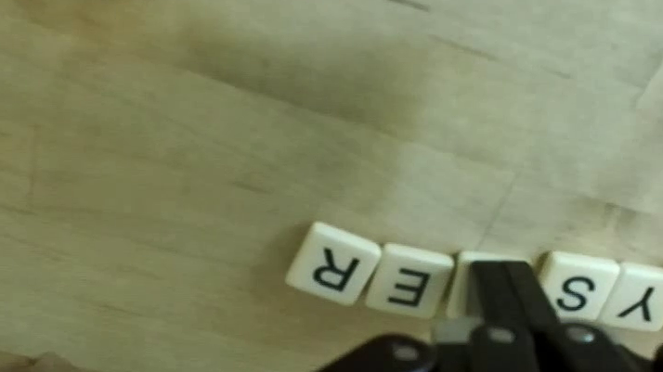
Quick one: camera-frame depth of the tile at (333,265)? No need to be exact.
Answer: 17 centimetres
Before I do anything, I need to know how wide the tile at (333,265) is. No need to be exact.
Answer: 2 centimetres
